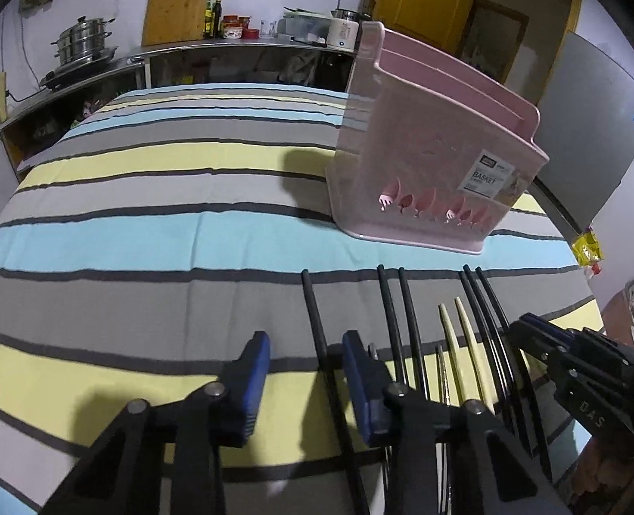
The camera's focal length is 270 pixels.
Estimate depth: the point at (x=288, y=492). Report lengths in centimeters. Answer in JSON. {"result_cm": 8.0}
I'm wondering how far the point at (x=121, y=349) is from the point at (x=496, y=128). Report lengths in centimeters. Answer in JSON. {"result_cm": 23.7}
How much larger is the depth of the point at (x=520, y=169) than that of the point at (x=98, y=393)? Report lengths in centimeters. Answer in JSON. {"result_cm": 5.5}
Let me know whether the point at (x=496, y=128) is farther from the camera than 20cm. Answer in JSON. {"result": false}
